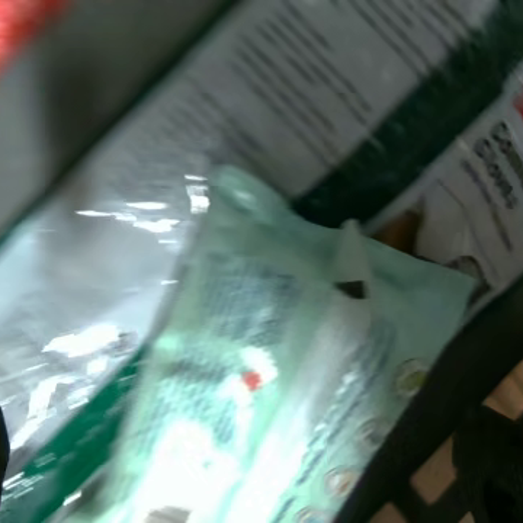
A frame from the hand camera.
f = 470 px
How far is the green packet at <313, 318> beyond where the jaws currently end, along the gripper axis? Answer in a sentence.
Ignoring sideways offset, the green packet at <313, 318> is ahead of the fingertips along the tool axis by 50 mm.
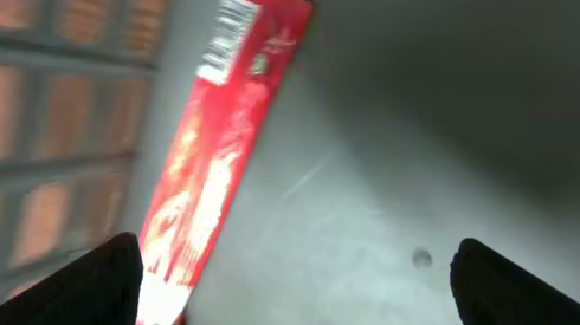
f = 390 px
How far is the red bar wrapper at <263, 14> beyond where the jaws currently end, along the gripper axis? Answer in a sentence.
Ignoring sideways offset, the red bar wrapper at <263, 14> is ahead of the fingertips along the tool axis by 73 mm.
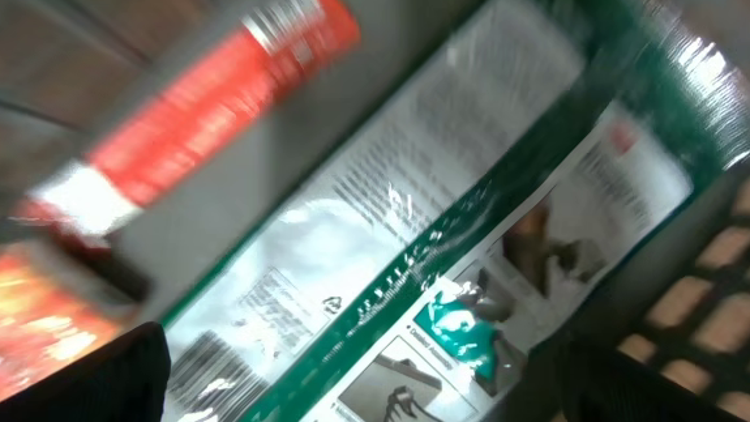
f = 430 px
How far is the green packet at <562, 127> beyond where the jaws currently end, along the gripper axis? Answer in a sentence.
Ignoring sideways offset, the green packet at <562, 127> is ahead of the fingertips along the tool axis by 106 mm.
